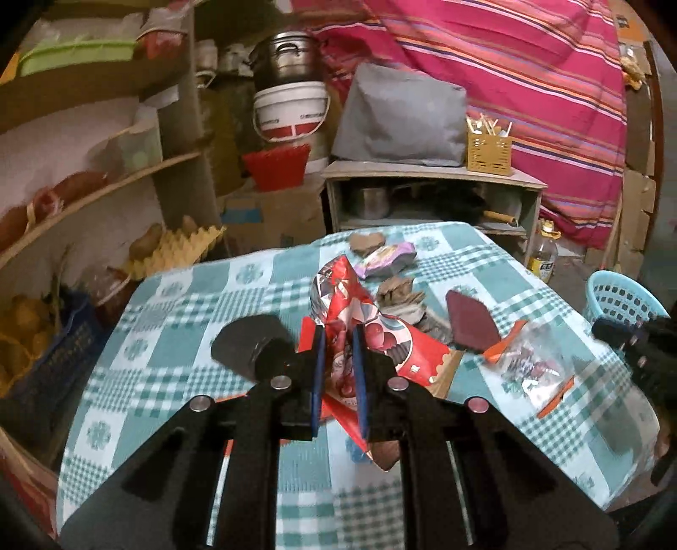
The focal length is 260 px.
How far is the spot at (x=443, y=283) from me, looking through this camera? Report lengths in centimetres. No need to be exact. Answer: About 36 cm.
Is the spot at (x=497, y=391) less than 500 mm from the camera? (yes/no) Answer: Yes
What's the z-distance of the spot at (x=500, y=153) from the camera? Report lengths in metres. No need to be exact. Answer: 0.66 m from the camera.
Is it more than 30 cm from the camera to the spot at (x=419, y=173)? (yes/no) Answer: Yes
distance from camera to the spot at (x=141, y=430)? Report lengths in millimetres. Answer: Around 182 mm.
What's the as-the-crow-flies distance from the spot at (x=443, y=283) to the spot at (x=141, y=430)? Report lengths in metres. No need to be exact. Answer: About 0.44 m, straight-line.
